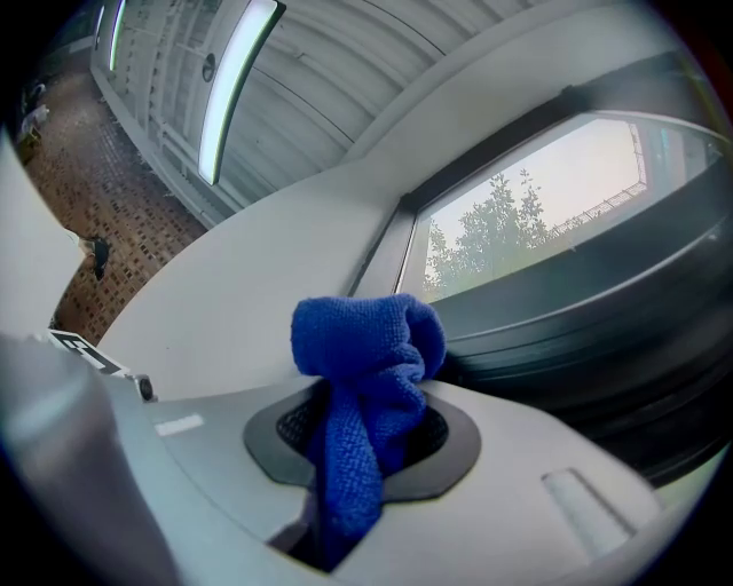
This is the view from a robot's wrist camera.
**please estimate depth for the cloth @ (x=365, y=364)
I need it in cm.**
The cloth @ (x=365, y=364) sits about 7.5cm away.

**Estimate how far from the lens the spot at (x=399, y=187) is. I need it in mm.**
Roughly 780mm from the viewpoint.

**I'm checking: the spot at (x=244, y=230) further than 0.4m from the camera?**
no

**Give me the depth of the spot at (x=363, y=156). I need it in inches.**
Its depth is about 30.7in.

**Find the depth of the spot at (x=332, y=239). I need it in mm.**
Estimated at 405mm.

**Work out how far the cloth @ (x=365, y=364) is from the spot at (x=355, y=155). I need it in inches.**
My estimate is 41.1in.

